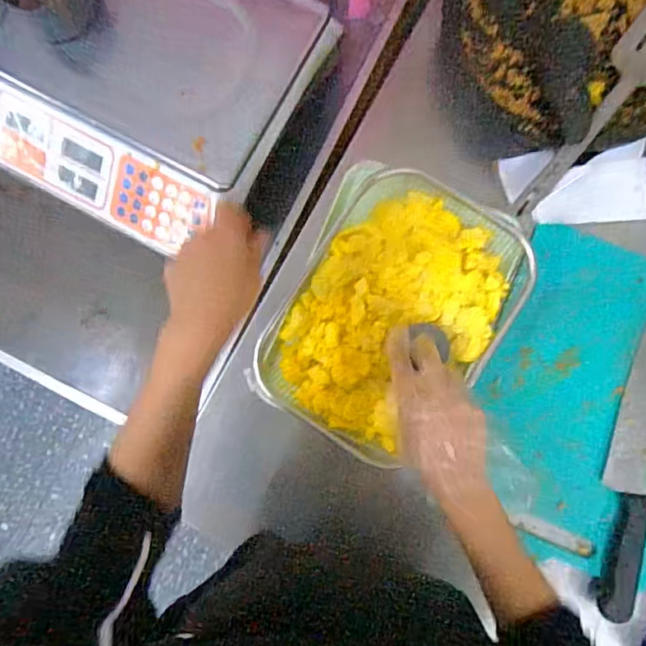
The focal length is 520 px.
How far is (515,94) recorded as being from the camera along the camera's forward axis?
583 millimetres

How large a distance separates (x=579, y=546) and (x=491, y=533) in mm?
196

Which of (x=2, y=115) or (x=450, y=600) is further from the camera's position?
(x=2, y=115)

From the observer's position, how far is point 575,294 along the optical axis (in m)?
0.578

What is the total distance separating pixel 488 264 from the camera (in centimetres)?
56.4

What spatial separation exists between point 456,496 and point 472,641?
4.32 inches

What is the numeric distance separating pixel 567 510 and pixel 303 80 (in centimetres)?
55.6

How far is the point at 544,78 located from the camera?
1.919ft

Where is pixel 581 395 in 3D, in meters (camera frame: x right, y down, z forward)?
(0.289, 0.081, 0.565)

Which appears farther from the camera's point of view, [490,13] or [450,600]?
[490,13]

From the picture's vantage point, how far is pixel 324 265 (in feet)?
1.837

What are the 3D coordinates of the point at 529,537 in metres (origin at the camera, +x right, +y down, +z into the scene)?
(0.227, 0.235, 0.552)

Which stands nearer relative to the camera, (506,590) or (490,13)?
(506,590)

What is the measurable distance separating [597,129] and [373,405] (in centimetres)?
37.3

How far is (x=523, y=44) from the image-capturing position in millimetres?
599

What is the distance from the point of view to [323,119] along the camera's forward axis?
638mm

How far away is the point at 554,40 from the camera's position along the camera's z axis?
59.6 centimetres

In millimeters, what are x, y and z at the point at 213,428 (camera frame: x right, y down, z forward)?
(-129, 125, 607)

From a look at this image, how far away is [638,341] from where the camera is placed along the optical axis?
56.1cm

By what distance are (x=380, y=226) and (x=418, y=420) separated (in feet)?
0.750

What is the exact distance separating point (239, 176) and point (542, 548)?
0.522 metres
